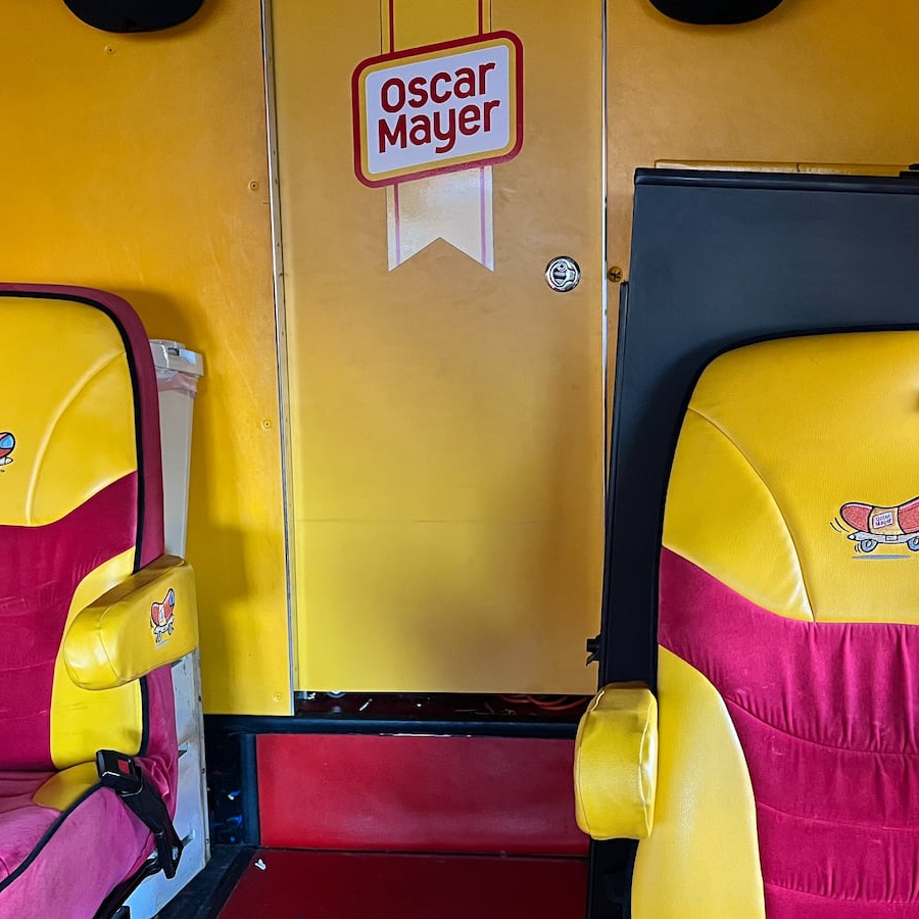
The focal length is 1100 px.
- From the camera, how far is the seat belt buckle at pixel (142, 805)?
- 1.48 m
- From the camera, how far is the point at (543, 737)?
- 1.93 m
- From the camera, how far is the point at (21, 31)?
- 1.89 m
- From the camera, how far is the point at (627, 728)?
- 1.12 m
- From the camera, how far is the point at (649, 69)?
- 1.80 m
